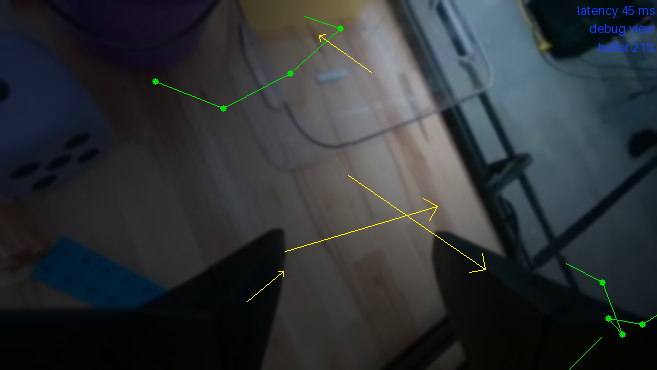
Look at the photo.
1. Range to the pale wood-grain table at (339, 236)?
By my estimate, the pale wood-grain table at (339, 236) is 35.8 centimetres from the camera.
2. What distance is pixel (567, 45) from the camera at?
Pixel (567, 45) is at a depth of 229.0 centimetres.
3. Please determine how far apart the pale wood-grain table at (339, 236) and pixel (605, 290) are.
The pale wood-grain table at (339, 236) and pixel (605, 290) are 234.2 centimetres apart.
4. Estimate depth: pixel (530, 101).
The camera sees pixel (530, 101) at a depth of 213.1 centimetres.
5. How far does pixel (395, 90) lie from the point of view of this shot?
The distance between the camera and pixel (395, 90) comes out to 44.6 centimetres.
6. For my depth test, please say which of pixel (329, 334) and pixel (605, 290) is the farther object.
As for pixel (329, 334) and pixel (605, 290), the farther away is pixel (605, 290).
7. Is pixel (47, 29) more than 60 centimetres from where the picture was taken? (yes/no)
no
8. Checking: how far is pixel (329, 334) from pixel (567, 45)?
As the crow flies, pixel (329, 334) to pixel (567, 45) is 279.4 centimetres.
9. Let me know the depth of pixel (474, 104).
In camera coordinates, pixel (474, 104) has a depth of 188.2 centimetres.
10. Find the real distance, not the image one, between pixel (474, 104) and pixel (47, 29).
The straight-line distance between pixel (474, 104) and pixel (47, 29) is 194.6 centimetres.
